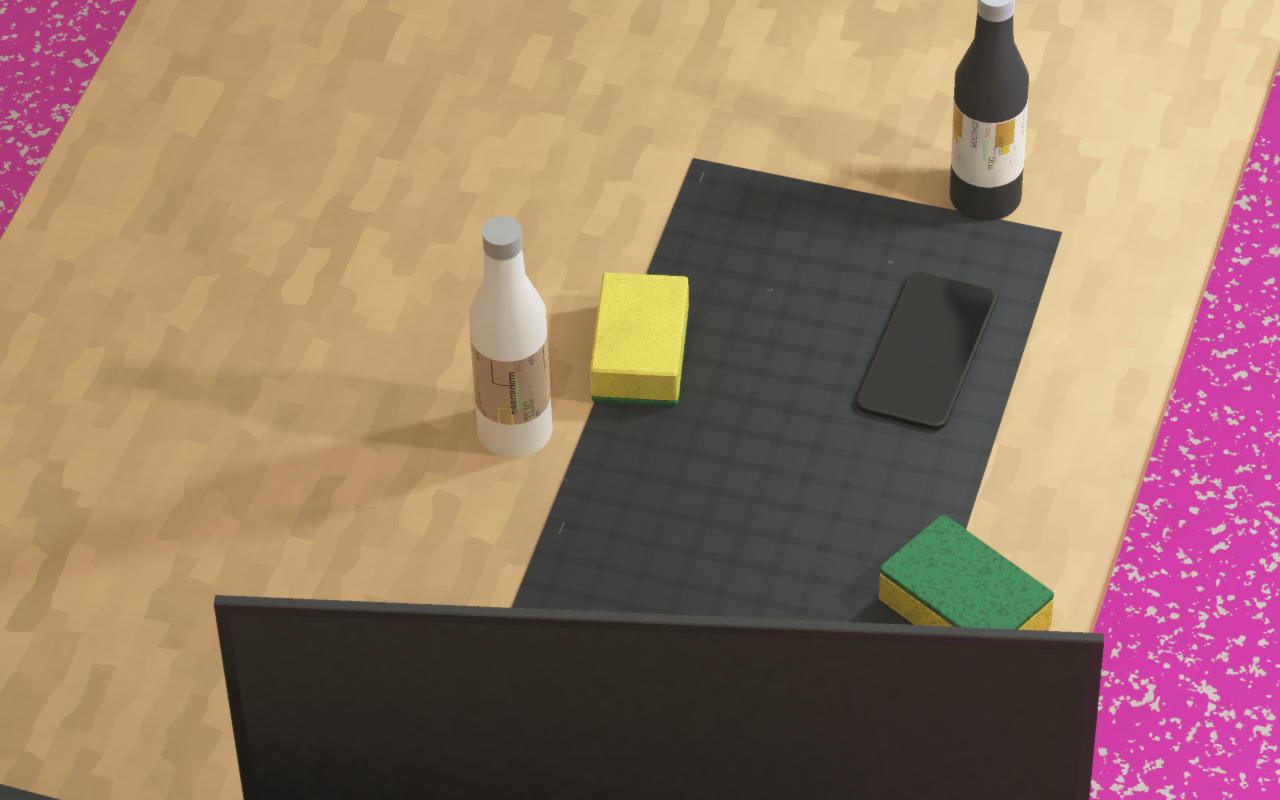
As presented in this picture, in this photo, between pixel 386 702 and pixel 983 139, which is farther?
pixel 983 139

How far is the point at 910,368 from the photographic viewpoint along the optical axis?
3541 millimetres

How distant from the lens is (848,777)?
294.4 cm

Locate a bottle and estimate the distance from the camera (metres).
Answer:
[509, 348], 3.403 metres

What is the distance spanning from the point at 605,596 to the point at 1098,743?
0.948 meters

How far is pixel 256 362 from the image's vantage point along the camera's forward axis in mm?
3574

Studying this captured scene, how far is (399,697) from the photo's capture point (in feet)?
9.557

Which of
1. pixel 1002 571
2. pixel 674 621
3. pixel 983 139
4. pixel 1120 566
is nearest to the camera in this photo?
pixel 674 621

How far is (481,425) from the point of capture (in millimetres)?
3493

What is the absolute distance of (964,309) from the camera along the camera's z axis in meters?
3.581

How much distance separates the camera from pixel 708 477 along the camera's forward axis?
3481mm

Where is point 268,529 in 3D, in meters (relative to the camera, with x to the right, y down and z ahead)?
(-0.291, 0.101, 3.459)

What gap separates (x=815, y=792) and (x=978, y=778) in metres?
0.111

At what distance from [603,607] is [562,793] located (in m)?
0.431

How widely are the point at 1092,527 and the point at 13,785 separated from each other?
2.801 feet

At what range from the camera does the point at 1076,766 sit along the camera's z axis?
2.917 metres

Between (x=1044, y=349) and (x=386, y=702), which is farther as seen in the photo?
(x=1044, y=349)

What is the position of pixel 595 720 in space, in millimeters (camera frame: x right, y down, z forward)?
(-29, 212, 2917)
